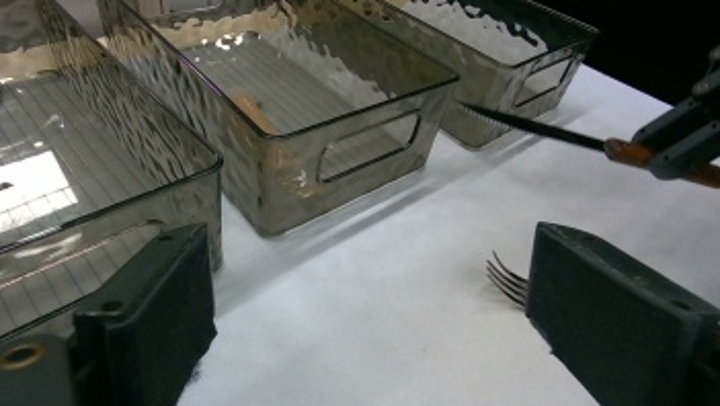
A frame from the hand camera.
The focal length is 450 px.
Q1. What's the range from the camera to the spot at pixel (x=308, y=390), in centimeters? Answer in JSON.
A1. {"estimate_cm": 20.7}

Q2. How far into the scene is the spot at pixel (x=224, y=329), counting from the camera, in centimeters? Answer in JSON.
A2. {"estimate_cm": 22.2}

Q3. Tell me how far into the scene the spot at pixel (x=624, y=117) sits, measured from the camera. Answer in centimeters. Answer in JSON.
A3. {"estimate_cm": 46.7}

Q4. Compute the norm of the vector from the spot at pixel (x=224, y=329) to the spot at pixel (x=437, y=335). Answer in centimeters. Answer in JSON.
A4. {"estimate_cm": 11.3}

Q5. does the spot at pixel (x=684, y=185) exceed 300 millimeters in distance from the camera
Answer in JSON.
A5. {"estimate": true}

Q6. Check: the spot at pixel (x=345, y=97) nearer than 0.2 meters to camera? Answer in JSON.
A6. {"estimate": false}

